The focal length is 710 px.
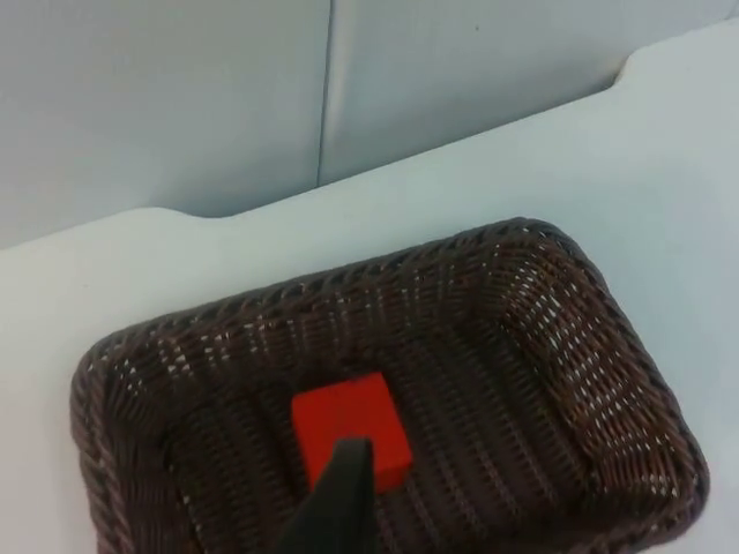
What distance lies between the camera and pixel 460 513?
0.392 metres

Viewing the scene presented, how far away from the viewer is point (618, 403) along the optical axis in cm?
39.9

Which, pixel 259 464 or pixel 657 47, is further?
pixel 657 47

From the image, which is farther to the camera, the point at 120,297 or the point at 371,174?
the point at 371,174

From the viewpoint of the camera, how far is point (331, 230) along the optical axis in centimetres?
48.4

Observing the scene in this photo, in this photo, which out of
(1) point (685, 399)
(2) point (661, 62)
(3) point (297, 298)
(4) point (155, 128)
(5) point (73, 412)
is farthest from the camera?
(2) point (661, 62)

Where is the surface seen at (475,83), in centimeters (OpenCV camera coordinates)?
(7.6, -15.6, 53.8)

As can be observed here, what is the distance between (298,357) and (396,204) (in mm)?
148

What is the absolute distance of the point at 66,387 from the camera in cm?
41.3

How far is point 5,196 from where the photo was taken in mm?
409

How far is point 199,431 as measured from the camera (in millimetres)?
396

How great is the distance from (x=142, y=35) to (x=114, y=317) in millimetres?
170

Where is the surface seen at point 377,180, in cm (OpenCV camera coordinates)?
(0.2, -7.9, 51.0)

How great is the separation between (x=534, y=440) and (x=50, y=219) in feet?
1.064

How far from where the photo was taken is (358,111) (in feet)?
1.631

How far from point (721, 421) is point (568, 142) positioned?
0.230m

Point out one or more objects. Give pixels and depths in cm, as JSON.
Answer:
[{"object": "red cube", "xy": [350, 426], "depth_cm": 35.1}]

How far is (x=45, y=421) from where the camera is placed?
0.403 m
